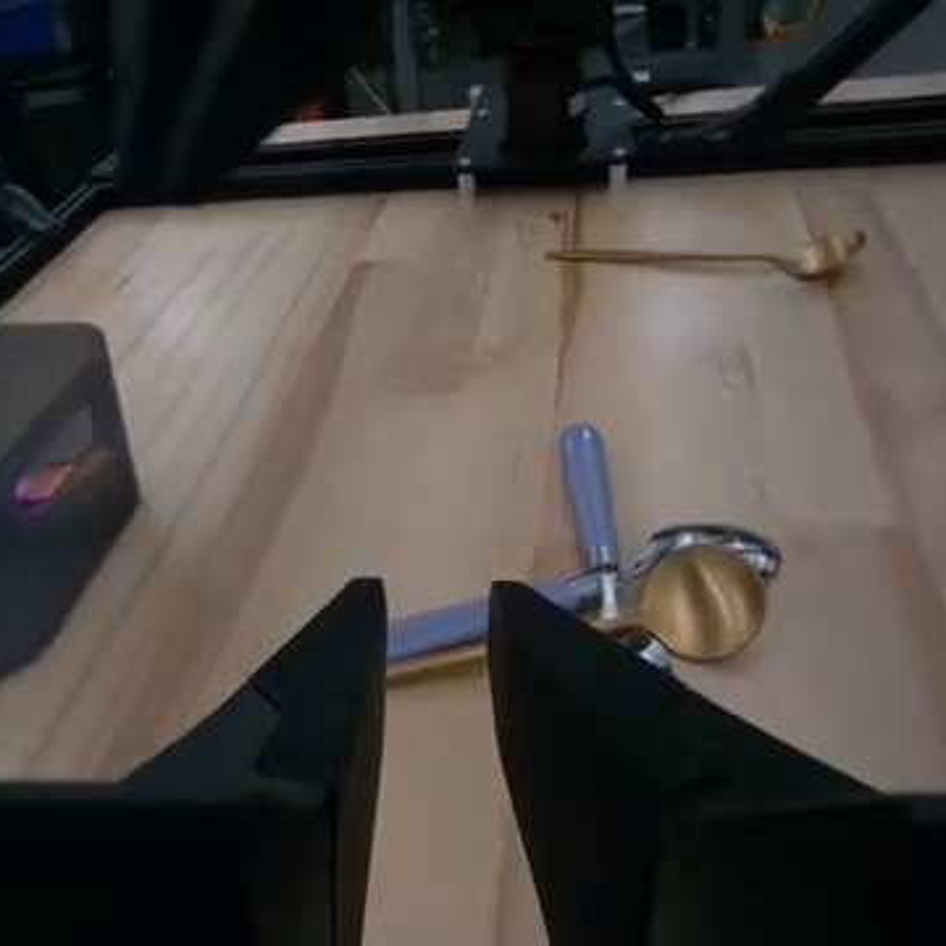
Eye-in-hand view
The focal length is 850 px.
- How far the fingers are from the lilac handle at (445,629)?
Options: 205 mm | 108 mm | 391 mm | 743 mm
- 205 mm
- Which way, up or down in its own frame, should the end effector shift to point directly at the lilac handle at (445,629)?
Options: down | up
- down
